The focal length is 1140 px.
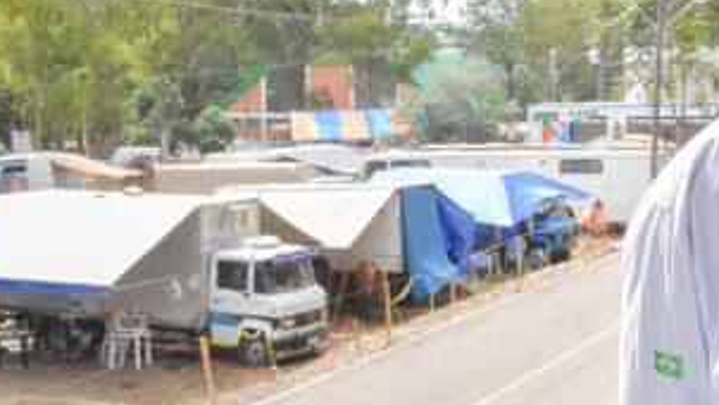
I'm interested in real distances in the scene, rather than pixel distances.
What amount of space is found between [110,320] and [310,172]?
16.4 m

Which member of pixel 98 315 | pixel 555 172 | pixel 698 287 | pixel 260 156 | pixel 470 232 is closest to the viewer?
pixel 698 287

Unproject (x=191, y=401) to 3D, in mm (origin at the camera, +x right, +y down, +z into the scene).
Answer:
(-2516, 2985, 17158)

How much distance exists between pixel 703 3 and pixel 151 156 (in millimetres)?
34448

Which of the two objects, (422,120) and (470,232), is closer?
(470,232)

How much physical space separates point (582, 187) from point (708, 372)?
33256 millimetres

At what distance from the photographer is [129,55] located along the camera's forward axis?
2454 inches

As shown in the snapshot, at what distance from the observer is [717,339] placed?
1571 mm

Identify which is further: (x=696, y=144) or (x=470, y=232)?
(x=470, y=232)

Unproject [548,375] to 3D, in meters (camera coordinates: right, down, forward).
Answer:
(2.80, 2.55, 16.78)

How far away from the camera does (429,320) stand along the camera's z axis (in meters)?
22.1

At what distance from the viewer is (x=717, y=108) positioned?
43094 mm

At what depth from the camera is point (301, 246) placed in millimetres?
22145

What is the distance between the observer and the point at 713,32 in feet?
164

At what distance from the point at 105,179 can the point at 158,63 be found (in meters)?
21.0

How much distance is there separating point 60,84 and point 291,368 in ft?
121

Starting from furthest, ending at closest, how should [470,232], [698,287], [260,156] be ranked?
[260,156]
[470,232]
[698,287]

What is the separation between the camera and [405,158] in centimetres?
3549

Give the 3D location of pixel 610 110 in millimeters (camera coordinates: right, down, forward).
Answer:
(13052, -4757, 59019)

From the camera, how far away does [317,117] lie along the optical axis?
7065 centimetres

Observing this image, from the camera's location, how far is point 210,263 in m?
20.2

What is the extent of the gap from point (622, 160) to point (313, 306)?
16877 mm

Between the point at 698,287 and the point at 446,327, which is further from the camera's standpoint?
the point at 446,327
